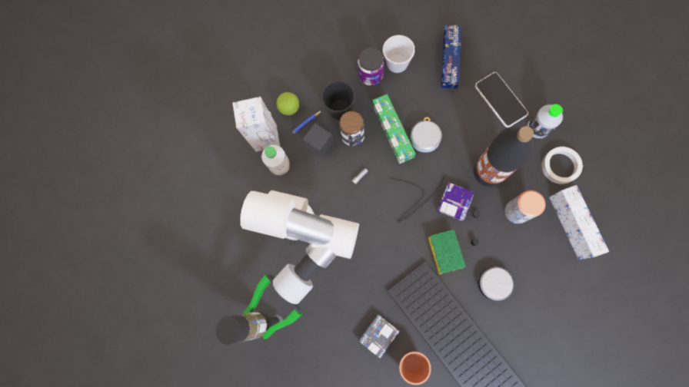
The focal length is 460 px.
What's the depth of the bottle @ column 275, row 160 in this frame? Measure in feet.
The camera is 3.9 ft from the bottle @ column 275, row 160.
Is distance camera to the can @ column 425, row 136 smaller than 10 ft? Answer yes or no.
Yes
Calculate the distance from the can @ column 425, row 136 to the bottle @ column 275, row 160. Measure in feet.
approx 1.4 ft
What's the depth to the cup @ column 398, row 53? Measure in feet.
Maybe 4.4 ft.
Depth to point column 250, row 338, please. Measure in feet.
It's roughly 3.3 ft from the lens.
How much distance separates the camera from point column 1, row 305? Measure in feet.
Looks like 4.2 ft.
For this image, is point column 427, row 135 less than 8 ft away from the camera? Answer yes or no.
Yes
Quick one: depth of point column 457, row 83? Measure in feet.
Around 4.2 ft.
